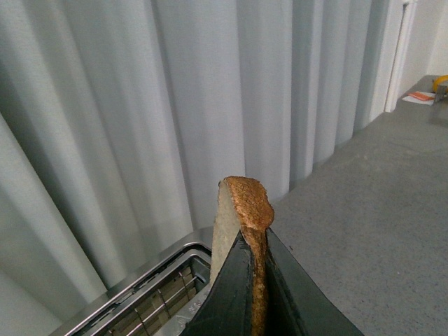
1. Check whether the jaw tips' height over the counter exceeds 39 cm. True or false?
False
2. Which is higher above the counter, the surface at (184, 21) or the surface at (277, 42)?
The surface at (184, 21)
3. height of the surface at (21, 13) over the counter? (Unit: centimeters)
40.3 cm
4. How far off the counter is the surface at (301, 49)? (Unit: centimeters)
29.1 cm
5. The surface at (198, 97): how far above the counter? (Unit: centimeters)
26.9 cm
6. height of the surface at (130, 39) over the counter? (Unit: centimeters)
36.7 cm
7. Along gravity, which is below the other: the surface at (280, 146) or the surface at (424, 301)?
The surface at (424, 301)
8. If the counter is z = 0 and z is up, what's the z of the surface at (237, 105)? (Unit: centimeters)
24.5 cm
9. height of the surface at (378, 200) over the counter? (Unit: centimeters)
0.0 cm
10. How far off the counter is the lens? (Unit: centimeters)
38.1 cm
